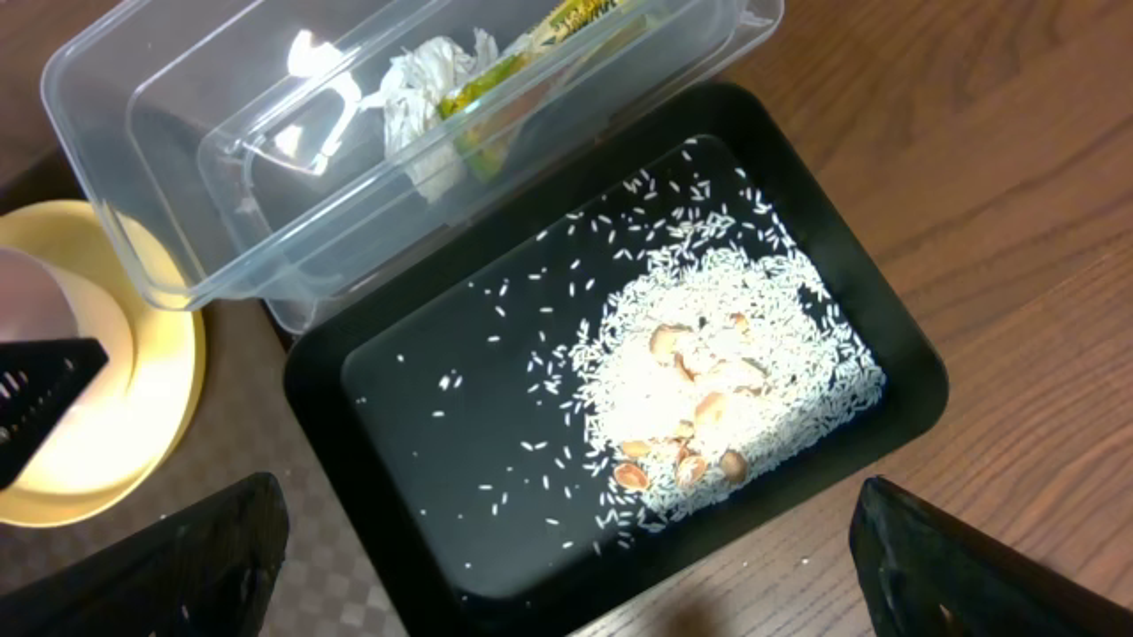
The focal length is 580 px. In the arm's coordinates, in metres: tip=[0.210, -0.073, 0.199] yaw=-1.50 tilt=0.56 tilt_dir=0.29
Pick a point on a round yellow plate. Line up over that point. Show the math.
Round yellow plate: pixel (53, 229)
Where the gripper would land: (616, 429)
Offset right in the picture ≈ -0.346 m
Offset up in the picture ≈ 0.116 m
Picture right, in the arm's axes = (cos(yaw), sin(yaw)) = (cos(-1.50), sin(-1.50)) = (0.071, -0.997)
Picture up, in the arm's axes = (-sin(yaw), cos(yaw)) = (0.997, 0.071)
Move = offset right × picture right + offset up × picture up = -0.346 × (0.071, -0.997) + 0.116 × (0.997, 0.071) = (0.091, 0.353) m
New position = tip + move = (0.210, -0.073) + (0.091, 0.353) = (0.301, 0.280) m
Distance to move = √(0.091² + 0.353²) = 0.365 m
Lined up before the move (within 0.02 m)? 0.365 ≥ 0.02, so no
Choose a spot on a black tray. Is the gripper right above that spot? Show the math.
Black tray: pixel (408, 460)
Where the gripper would land: (616, 429)
Offset right in the picture ≈ -0.113 m
Offset up in the picture ≈ -0.019 m
Picture right, in the arm's axes = (cos(yaw), sin(yaw)) = (cos(-1.50), sin(-1.50)) = (0.071, -0.997)
Picture up, in the arm's axes = (-sin(yaw), cos(yaw)) = (0.997, 0.071)
Move = offset right × picture right + offset up × picture up = -0.113 × (0.071, -0.997) + (-0.019) × (0.997, 0.071) = (-0.027, 0.111) m
New position = tip + move = (0.210, -0.073) + (-0.027, 0.111) = (0.183, 0.038) m
Distance to move = √((-0.027)² + 0.111²) = 0.114 m
Lined up (within 0.02 m)? 0.114 ≥ 0.02, so no
